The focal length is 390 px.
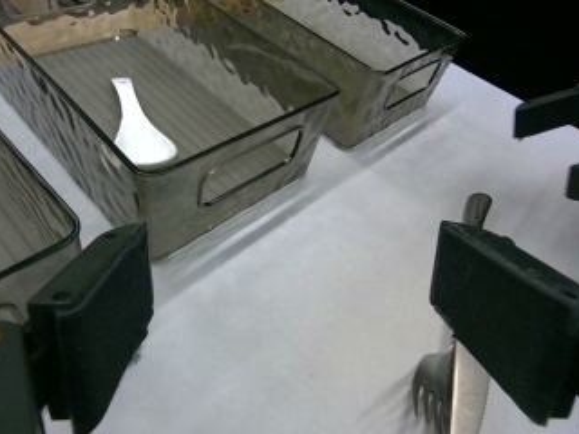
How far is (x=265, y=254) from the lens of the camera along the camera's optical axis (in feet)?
0.84

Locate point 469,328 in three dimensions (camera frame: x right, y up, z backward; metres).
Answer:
(0.040, -0.025, -0.089)

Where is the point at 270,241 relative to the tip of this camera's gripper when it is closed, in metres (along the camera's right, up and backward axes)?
(-0.015, -0.010, -0.150)

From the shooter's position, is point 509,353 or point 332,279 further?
point 332,279

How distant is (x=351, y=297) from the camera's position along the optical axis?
0.822 feet

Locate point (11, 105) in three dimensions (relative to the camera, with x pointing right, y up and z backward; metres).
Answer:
(-0.215, 0.086, -0.285)

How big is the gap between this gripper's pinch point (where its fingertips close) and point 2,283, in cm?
10.6

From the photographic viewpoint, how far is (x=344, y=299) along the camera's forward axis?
248 millimetres

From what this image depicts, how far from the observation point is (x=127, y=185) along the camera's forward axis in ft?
0.62

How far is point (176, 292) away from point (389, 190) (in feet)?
0.63

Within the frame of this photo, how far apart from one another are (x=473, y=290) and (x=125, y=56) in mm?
378

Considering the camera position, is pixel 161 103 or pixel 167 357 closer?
pixel 167 357

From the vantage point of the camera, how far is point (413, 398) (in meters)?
0.22

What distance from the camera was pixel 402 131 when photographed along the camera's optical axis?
1.280 feet

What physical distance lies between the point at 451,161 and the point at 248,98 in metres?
0.20

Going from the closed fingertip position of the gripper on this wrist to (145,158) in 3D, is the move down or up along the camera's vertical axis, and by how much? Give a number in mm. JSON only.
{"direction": "up", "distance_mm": 47}

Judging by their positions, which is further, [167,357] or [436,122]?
[436,122]

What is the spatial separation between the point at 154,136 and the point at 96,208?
0.07 metres

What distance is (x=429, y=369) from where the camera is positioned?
23.0 cm

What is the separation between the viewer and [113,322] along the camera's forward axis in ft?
0.24

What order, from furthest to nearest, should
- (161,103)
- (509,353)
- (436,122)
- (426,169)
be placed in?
(436,122)
(426,169)
(161,103)
(509,353)

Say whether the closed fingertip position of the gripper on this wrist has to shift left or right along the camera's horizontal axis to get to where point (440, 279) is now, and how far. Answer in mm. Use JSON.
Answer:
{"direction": "right", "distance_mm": 35}

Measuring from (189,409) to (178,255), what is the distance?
9.0cm

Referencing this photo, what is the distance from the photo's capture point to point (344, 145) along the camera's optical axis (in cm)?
34.5

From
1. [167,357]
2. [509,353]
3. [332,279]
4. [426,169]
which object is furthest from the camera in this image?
[426,169]

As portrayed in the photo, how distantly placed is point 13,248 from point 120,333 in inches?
7.20

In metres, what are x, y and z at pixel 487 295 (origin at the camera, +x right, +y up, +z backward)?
(0.041, -0.016, -0.084)
